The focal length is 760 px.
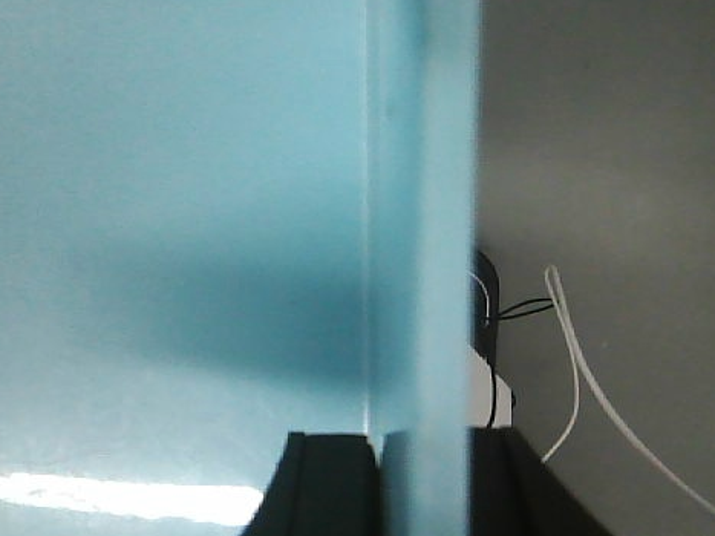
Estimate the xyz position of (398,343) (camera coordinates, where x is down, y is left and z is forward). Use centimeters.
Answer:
(1.2, -0.7, 12.0)

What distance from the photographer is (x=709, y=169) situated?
1.058 metres

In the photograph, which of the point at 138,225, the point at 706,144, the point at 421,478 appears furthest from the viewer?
the point at 706,144

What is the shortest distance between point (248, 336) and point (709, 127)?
106.6 centimetres

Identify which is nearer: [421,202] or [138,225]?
[421,202]

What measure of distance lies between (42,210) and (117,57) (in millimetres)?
35

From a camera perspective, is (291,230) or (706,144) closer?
(291,230)

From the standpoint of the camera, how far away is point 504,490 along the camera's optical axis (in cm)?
9.3

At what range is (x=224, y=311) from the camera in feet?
0.515

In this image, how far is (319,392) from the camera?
0.163 metres

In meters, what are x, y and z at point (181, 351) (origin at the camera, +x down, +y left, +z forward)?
(0.017, 0.036, 0.157)

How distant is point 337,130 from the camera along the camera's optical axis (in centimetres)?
16.3

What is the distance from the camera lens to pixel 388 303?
13.9 centimetres

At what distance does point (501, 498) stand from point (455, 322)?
0.023m

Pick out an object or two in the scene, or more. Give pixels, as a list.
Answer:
- white cable (613,414)

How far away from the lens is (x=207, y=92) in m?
0.155

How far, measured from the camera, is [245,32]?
6.20 inches

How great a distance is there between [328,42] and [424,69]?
8.0 centimetres
